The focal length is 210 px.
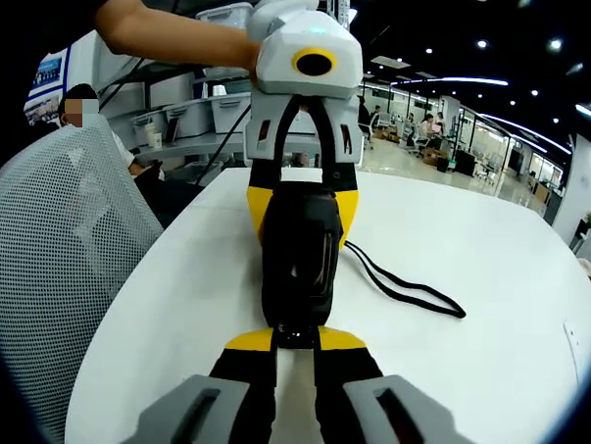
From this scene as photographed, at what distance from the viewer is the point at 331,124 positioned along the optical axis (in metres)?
0.155

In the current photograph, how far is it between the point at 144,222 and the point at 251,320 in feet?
0.636

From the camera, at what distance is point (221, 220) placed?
10.04 inches

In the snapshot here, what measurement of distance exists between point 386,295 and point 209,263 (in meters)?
0.169

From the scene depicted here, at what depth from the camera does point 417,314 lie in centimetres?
14.1

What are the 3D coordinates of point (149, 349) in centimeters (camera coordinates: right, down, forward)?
(-11.0, 9.4, 10.4)

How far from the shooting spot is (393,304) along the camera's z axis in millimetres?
152

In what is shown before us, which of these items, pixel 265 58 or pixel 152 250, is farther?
pixel 152 250

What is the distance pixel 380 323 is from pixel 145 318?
0.193 metres

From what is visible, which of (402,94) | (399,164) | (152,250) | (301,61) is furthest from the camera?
(402,94)

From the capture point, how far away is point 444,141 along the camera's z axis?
11.897ft

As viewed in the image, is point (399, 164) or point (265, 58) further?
point (399, 164)

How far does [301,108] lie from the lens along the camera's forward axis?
171 millimetres

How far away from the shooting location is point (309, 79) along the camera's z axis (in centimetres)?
11.6

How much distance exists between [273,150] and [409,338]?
7.17 inches

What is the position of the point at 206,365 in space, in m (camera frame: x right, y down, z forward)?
(-0.060, 0.095, 0.104)

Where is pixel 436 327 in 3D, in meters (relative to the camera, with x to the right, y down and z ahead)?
(0.118, 0.087, 0.126)

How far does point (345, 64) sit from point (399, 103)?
6600mm

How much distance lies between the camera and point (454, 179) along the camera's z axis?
3156 mm

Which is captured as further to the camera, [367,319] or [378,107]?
[378,107]

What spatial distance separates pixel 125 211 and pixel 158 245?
0.063m

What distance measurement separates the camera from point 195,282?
0.545ft

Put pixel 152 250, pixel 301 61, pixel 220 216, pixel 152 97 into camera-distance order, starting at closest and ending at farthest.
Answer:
pixel 301 61, pixel 152 250, pixel 220 216, pixel 152 97
